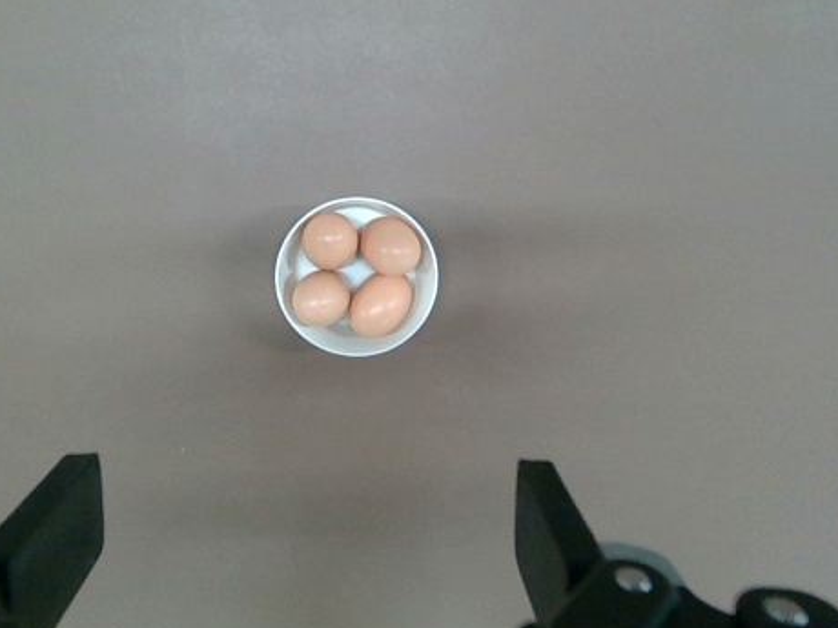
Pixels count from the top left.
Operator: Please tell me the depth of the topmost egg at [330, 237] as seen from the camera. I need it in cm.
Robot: 50.5 centimetres
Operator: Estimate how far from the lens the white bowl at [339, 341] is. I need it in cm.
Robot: 52.7 centimetres
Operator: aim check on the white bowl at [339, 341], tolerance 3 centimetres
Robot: No
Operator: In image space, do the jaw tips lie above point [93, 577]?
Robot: Yes
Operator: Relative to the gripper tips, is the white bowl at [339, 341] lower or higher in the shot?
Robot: Higher
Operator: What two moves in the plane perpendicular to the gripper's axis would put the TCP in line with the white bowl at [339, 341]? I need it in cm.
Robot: Left by 0.2 centimetres, down by 7.4 centimetres
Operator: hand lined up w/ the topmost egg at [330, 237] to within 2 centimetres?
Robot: Yes
